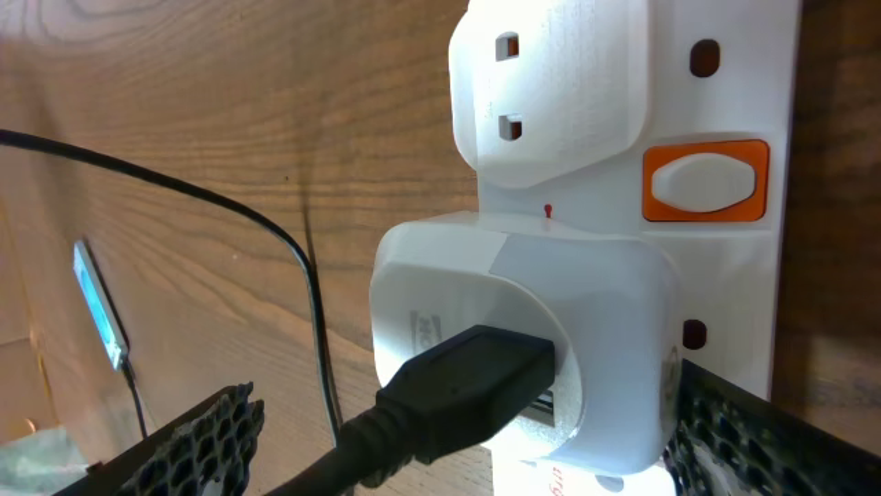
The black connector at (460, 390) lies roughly 3.8 cm from the fingertips.
